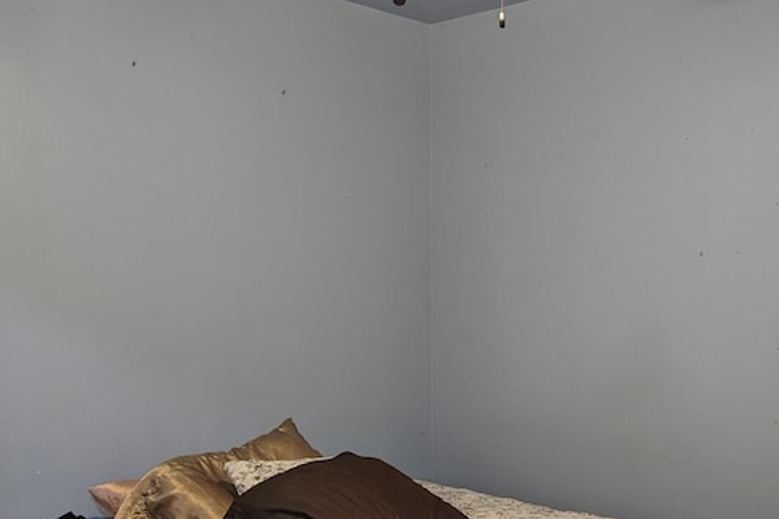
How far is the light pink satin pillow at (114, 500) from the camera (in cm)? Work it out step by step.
Edges: (88, 489), (132, 489)
Physical size ≈ 13.8 cm
Size in the image = 132 - 88 = 44 px
Focal length ≈ 950 px
Distance = focal length * physical size / size in the image = 950 * 13.8 / 44 = 298.0 cm
